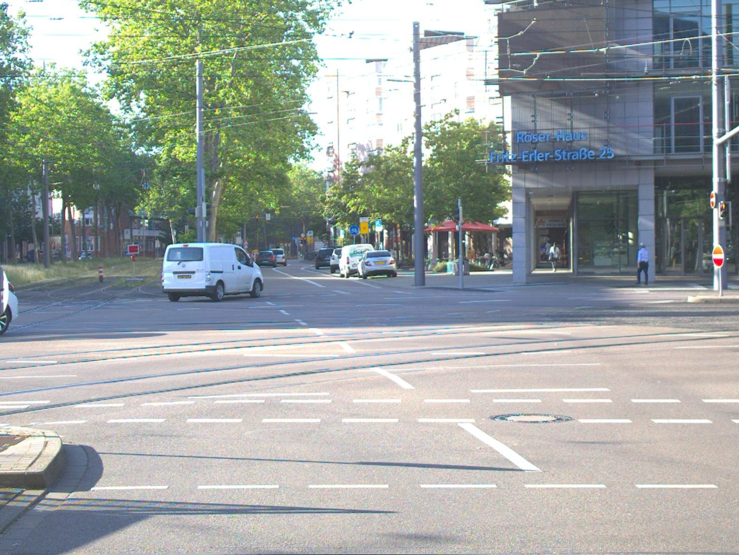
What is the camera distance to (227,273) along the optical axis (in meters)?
49.3

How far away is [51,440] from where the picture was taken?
11.9m

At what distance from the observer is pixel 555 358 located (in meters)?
22.0

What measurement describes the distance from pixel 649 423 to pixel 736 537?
564 cm

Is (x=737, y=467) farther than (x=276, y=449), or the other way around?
(x=276, y=449)

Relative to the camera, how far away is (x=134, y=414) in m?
15.1

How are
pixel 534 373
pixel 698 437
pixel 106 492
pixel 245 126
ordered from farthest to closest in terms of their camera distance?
1. pixel 245 126
2. pixel 534 373
3. pixel 698 437
4. pixel 106 492

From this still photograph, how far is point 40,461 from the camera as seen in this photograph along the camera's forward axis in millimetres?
10701

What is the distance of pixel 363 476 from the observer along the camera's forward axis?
10891 millimetres

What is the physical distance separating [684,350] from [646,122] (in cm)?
4097

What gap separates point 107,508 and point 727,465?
460cm

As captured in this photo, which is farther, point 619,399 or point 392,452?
point 619,399

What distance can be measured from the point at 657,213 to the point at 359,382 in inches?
1815

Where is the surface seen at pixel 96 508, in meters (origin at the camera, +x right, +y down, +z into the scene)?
(-1.64, 1.37, 9.47)

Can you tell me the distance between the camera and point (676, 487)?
10.5 metres

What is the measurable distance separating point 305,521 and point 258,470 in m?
2.13

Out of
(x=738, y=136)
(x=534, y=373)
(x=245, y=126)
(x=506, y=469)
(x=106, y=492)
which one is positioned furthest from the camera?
(x=245, y=126)

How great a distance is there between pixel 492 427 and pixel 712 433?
187cm

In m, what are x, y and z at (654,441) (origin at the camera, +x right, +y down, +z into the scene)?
(2.32, 1.33, 12.92)

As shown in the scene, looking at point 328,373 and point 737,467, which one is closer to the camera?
point 737,467

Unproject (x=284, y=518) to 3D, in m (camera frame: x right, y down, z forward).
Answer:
(-0.49, 1.38, 9.11)

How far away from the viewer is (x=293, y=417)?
48.0ft

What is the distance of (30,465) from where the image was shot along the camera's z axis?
10.5 meters
